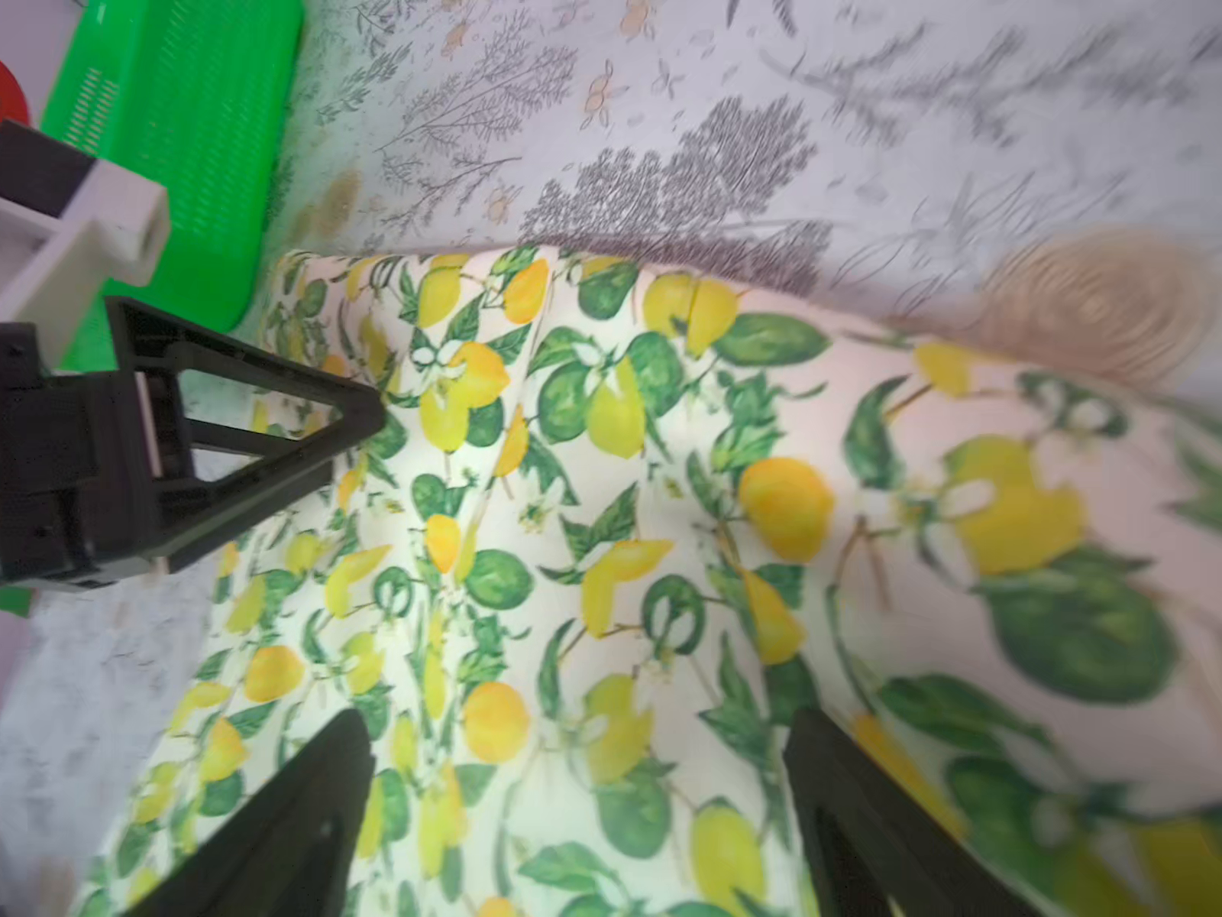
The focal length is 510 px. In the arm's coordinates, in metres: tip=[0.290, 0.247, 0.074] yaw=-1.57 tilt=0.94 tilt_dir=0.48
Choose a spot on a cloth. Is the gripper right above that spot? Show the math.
Cloth: pixel (693, 507)
Spot straight below the gripper: (668, 719)
Offset right in the image ≈ 0.012 m
Offset up in the image ≈ 0.047 m
Image right, in the arm's axes = (cos(yaw), sin(yaw)) = (cos(-1.57), sin(-1.57)) = (0.001, -1.000)
Image up, in the arm's axes = (-sin(yaw), cos(yaw)) = (1.000, 0.001)
Move = offset right · image right + offset up · image up = 0.012 · (0.001, -1.000) + 0.047 · (1.000, 0.001) = (0.047, -0.012) m
Target = tip + move = (0.290, 0.247) + (0.047, -0.012) = (0.337, 0.235) m
Distance to move = √(0.047² + (-0.012)²) = 0.049 m
Lined up (within 0.02 m)? 0.049 ≥ 0.02, so no
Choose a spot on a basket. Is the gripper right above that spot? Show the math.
Basket: pixel (169, 97)
Spot straight below the gripper: (668, 719)
Offset right in the image ≈ -0.288 m
Offset up in the image ≈ 0.311 m
Image right, in the arm's axes = (cos(yaw), sin(yaw)) = (cos(-1.57), sin(-1.57)) = (0.001, -1.000)
Image up, in the arm's axes = (-sin(yaw), cos(yaw)) = (1.000, 0.001)
Move = offset right · image right + offset up · image up = -0.288 · (0.001, -1.000) + 0.311 · (1.000, 0.001) = (0.311, 0.288) m
Target = tip + move = (0.290, 0.247) + (0.311, 0.288) = (0.601, 0.535) m
Distance to move = √(0.311² + 0.288²) = 0.424 m
Lined up (within 0.02 m)? 0.424 ≥ 0.02, so no
